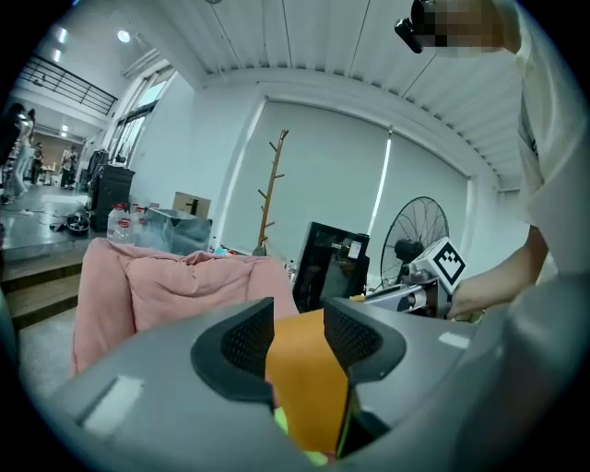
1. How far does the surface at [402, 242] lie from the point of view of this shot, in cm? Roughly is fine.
Approx. 84 cm.
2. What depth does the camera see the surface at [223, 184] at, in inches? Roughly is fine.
Approx. 55 in.
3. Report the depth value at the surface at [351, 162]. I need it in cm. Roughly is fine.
Approx. 147 cm.
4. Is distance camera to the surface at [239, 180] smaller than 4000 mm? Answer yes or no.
Yes.
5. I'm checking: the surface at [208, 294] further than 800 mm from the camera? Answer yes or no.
No.
